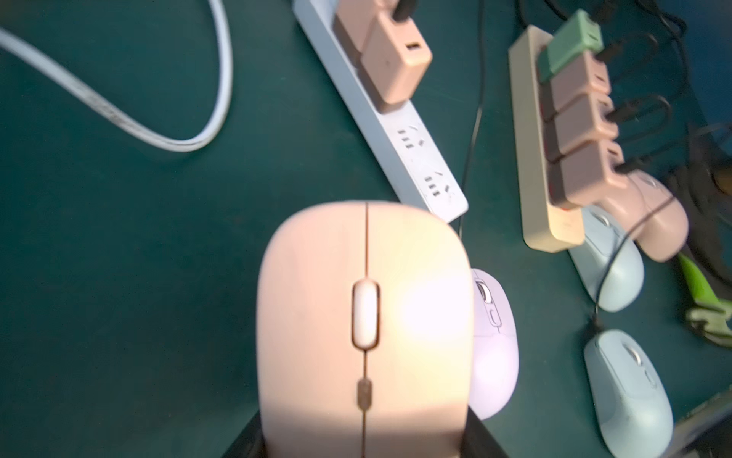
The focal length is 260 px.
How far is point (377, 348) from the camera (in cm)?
6.3
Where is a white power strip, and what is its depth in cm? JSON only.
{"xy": [553, 226], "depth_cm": 23.6}
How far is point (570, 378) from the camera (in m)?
0.238
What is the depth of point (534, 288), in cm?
24.9
